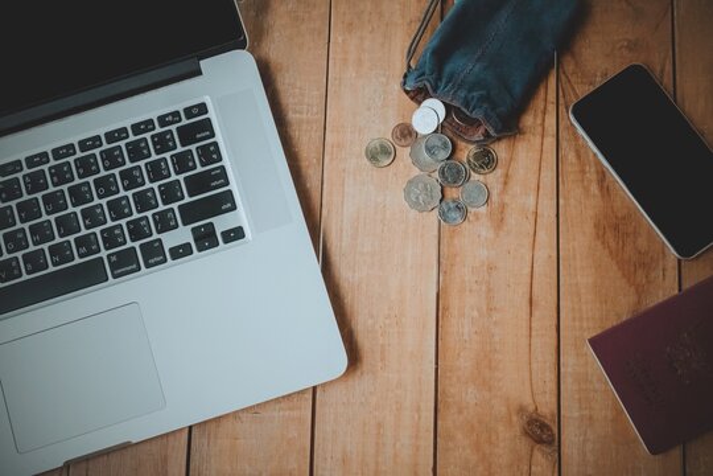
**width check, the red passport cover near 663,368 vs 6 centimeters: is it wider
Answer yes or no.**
Yes.

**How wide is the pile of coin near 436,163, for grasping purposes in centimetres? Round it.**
9 centimeters.

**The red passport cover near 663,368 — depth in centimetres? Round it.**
68 centimeters.

